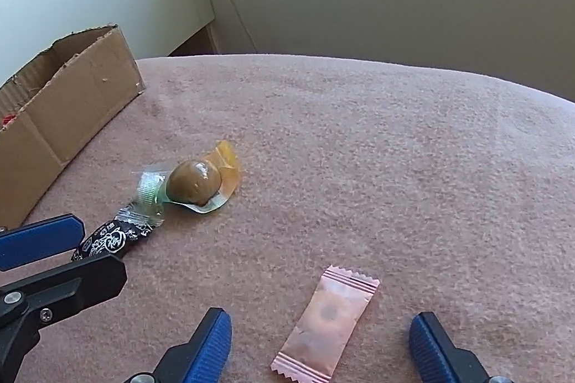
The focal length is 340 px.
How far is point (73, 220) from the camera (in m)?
0.141
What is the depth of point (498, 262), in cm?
12.9
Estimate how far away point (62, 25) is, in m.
0.332
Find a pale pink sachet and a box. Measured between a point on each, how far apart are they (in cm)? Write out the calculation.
Pale pink sachet: at (310, 355), depth ≈ 11.7 cm
Box: at (79, 83), depth ≈ 18.1 cm
Difference in the image plane ≈ 22.1 cm
Depth difference = 18.1 − 11.7 = 6.4 cm
Total distance = √(difference in the image plane² + depth difference²) = √(22.1² + 6.4²) = 23.0 cm
